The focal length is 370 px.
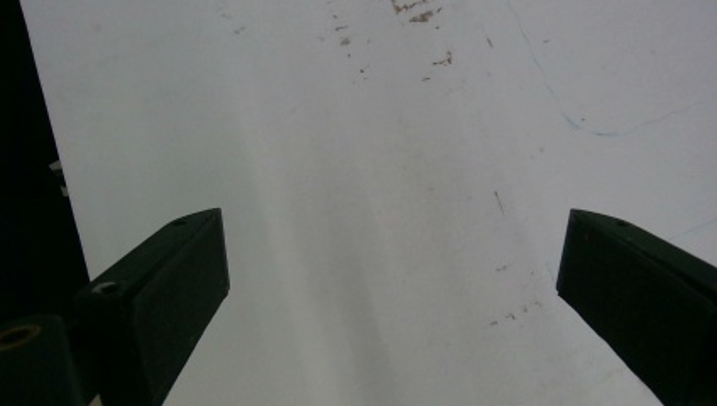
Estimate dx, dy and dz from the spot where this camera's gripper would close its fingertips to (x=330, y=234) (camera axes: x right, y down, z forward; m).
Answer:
(-0.025, 0.012, 0.101)

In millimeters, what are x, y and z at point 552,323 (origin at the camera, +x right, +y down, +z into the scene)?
(112, 70, 211)

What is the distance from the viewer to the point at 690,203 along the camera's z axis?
0.744 feet

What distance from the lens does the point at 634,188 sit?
227mm

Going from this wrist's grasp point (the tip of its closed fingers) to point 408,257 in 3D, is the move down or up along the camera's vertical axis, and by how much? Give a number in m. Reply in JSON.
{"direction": "down", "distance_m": 0.026}

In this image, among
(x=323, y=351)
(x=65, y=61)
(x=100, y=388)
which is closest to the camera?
(x=100, y=388)

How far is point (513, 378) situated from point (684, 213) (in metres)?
0.148

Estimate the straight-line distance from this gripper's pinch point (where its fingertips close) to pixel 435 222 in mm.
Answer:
112

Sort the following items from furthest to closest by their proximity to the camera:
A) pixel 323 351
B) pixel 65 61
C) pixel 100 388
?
pixel 65 61
pixel 323 351
pixel 100 388

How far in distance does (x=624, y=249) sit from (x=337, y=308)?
0.514ft

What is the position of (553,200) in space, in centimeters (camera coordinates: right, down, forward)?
(11.9, -0.1, 22.3)

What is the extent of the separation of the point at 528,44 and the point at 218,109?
203 millimetres

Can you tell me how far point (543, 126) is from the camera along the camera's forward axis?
231mm

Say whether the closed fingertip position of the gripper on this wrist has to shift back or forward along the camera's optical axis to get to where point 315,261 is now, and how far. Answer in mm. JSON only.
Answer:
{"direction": "forward", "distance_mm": 98}

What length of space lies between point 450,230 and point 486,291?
40mm

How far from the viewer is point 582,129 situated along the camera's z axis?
232 millimetres

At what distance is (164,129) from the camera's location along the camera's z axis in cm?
21.9

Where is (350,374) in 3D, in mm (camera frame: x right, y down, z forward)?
(-4, 95, 201)

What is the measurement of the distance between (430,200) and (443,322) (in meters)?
0.070

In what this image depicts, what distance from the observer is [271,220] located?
0.700ft

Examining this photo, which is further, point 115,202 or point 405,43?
point 405,43

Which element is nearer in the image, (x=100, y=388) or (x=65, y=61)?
(x=100, y=388)

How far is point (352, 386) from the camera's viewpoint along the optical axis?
0.657 ft

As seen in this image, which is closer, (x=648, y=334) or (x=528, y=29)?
(x=648, y=334)

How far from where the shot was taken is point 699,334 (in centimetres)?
6.0

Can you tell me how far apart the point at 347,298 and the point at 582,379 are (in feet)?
0.461

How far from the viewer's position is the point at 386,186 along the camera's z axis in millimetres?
220
